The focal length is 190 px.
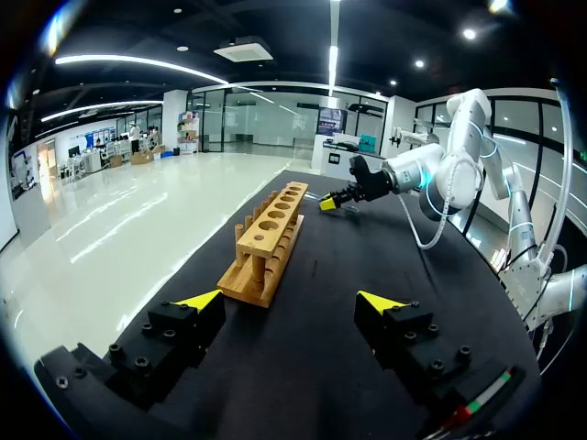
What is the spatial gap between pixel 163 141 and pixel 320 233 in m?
7.039

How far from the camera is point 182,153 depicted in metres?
5.190

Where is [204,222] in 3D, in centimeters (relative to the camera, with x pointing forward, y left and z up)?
(210.0, 111.3, 1.7)

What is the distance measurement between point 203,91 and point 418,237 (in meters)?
7.249

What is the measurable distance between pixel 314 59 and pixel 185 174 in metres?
3.925

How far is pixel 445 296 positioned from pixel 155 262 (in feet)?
6.212

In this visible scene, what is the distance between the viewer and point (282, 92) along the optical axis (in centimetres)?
515.8

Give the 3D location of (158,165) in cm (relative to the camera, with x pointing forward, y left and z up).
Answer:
(423.1, 395.2, 164.8)

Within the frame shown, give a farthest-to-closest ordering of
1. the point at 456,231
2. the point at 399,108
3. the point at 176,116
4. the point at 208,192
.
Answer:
the point at 176,116 > the point at 399,108 > the point at 208,192 > the point at 456,231

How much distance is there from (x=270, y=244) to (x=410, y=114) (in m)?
6.143

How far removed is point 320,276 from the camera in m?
0.280

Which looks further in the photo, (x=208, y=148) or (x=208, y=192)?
(x=208, y=148)

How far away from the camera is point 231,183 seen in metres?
3.366

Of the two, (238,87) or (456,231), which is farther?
(238,87)

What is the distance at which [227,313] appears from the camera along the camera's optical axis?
0.197 meters

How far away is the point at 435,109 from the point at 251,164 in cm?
503.0

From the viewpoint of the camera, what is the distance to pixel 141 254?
1.397 metres

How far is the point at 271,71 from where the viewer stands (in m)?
4.033

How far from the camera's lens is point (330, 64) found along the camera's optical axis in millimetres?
3182

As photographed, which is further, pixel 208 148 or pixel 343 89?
pixel 208 148

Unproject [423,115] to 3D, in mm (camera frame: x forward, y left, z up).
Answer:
(3947, -3508, 3024)

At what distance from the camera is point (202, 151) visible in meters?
5.722

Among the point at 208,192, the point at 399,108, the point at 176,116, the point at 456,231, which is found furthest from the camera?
the point at 176,116
